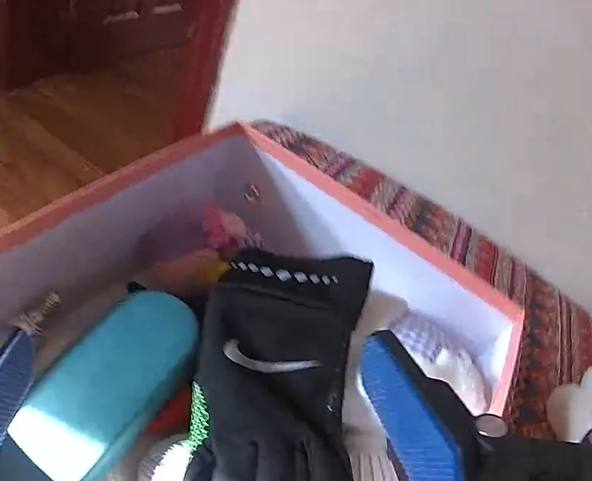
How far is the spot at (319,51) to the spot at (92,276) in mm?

534mm

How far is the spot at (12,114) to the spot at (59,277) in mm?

1187mm

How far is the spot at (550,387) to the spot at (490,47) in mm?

468mm

